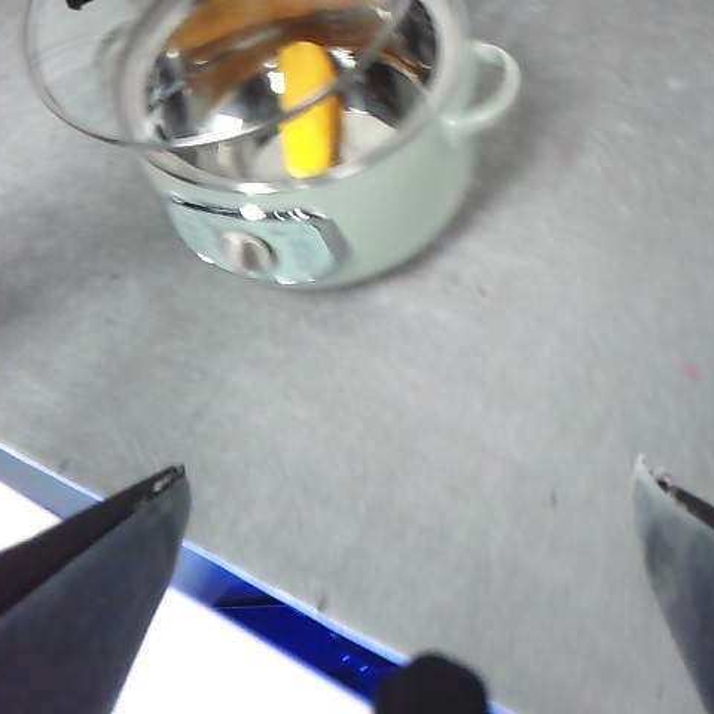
Which of the corn near (307, 128) and the pot near (365, 195) is closer to the fingertips? -> The pot.
